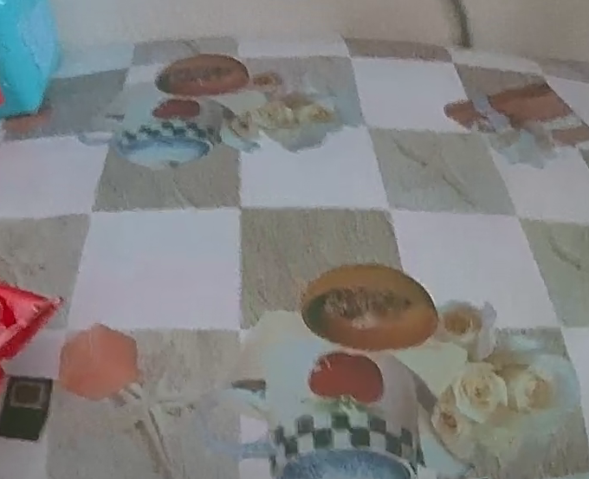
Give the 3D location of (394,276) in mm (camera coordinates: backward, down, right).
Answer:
(-213, 14, 41)

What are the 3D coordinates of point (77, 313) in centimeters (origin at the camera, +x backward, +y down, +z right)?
(-19.2, 2.7, -8.3)

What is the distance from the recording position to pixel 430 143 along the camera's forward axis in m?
0.271

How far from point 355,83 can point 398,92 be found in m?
0.025

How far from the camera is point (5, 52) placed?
0.782 feet

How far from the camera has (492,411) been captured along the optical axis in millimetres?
177

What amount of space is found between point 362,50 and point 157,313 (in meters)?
0.218

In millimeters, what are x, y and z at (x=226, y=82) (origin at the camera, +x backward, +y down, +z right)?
(-294, -90, -37)

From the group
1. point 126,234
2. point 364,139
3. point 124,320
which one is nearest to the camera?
point 124,320

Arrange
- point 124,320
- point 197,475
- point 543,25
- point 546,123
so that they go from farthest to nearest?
1. point 543,25
2. point 546,123
3. point 124,320
4. point 197,475

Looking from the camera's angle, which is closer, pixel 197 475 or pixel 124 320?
pixel 197 475

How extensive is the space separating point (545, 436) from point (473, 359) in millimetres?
41

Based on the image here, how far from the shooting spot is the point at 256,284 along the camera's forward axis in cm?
20.6

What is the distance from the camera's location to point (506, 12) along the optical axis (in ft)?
1.094

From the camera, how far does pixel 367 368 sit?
0.186m

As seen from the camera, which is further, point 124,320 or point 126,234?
point 126,234

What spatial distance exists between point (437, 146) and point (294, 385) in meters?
0.154

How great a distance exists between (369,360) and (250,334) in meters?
0.044

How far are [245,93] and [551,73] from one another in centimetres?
21.3

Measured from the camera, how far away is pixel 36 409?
165 millimetres

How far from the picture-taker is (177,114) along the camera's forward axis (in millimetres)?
275

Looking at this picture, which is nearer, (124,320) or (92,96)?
(124,320)

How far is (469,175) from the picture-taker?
0.845 ft
